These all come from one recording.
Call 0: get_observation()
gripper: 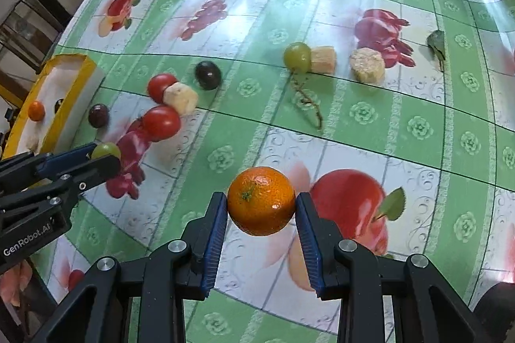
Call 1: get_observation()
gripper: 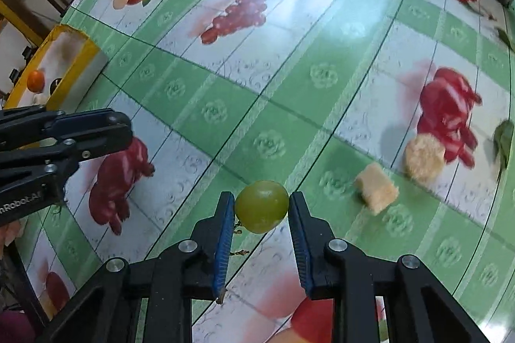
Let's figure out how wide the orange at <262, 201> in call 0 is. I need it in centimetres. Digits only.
3.3
